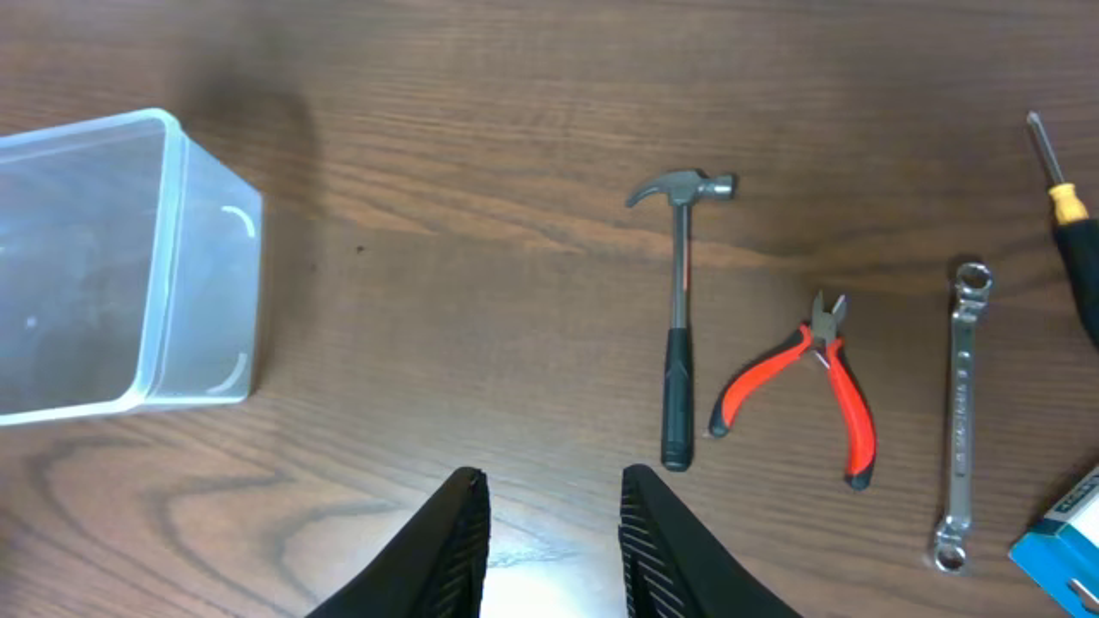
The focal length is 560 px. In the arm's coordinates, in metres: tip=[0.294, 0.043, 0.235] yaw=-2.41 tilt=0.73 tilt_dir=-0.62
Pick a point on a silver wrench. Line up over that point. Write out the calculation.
Silver wrench: at (974, 275)
Where the gripper would land: (626, 479)
Gap right in the image ≈ 0.201 m
Gap up in the image ≈ 0.111 m
Image right, in the arm's axes = (cos(yaw), sin(yaw)) = (cos(-2.41), sin(-2.41)) = (-0.744, -0.668)
Image up, in the arm's axes = (-sin(yaw), cos(yaw)) = (0.668, -0.744)
Move = gap right × image right + gap up × image up = 0.201 × (-0.744, -0.668) + 0.111 × (0.668, -0.744) = (-0.075, -0.217) m
Goal = tip + move = (0.294, 0.043) + (-0.075, -0.217) = (0.219, -0.174) m
Length of the move = √((-0.075)² + (-0.217)²) = 0.230 m
Lined up before moving (within 0.02 m)? 0.230 ≥ 0.02, so no
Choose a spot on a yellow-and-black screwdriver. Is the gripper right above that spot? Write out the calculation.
Yellow-and-black screwdriver: at (1074, 229)
Where the gripper would land: (626, 479)
Gap right in the image ≈ 0.248 m
Gap up in the image ≈ 0.132 m
Image right, in the arm's axes = (cos(yaw), sin(yaw)) = (cos(-2.41), sin(-2.41)) = (-0.744, -0.668)
Image up, in the arm's axes = (-sin(yaw), cos(yaw)) = (0.668, -0.744)
Move = gap right × image right + gap up × image up = 0.248 × (-0.744, -0.668) + 0.132 × (0.668, -0.744) = (-0.096, -0.264) m
Goal = tip + move = (0.294, 0.043) + (-0.096, -0.264) = (0.198, -0.221) m
Length of the move = √((-0.096)² + (-0.264)²) = 0.281 m
Lined up (within 0.02 m)? 0.281 ≥ 0.02, so no
